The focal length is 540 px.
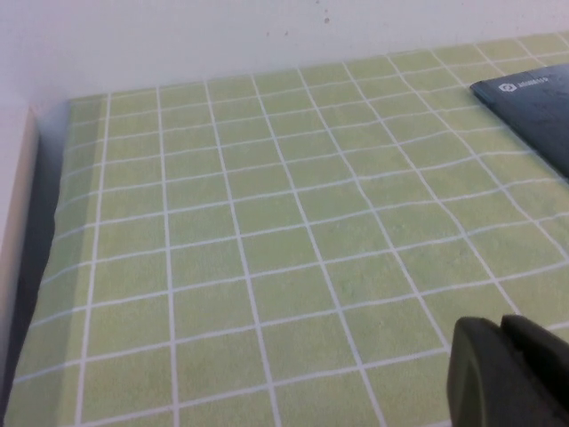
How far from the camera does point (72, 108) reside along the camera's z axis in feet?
1.768

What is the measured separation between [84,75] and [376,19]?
1.015ft

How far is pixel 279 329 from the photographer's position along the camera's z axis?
312 millimetres

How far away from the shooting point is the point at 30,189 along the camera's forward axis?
0.467 metres

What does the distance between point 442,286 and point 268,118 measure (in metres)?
0.250

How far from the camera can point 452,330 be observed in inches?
12.04

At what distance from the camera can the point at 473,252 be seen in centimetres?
35.4

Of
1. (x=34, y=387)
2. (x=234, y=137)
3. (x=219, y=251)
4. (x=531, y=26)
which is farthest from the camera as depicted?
(x=531, y=26)

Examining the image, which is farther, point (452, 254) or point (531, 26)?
point (531, 26)

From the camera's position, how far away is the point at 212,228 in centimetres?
38.5

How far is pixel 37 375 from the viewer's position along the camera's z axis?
0.969 ft

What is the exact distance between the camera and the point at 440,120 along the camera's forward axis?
494mm

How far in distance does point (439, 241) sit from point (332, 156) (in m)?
0.130

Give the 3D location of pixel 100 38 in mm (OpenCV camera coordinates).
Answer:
(-174, -175, 518)

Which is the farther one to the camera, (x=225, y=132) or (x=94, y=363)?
(x=225, y=132)

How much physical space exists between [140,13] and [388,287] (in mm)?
358

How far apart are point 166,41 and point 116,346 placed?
1.113ft

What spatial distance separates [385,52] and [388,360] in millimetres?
419

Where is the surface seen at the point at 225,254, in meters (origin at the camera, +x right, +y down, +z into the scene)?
(-0.038, 0.023, 0.363)

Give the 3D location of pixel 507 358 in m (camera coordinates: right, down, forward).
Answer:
(0.038, 0.023, 0.091)

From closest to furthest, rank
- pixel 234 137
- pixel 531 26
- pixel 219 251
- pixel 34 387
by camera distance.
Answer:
pixel 34 387 → pixel 219 251 → pixel 234 137 → pixel 531 26

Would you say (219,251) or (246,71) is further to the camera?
(246,71)

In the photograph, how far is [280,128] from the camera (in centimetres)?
49.5
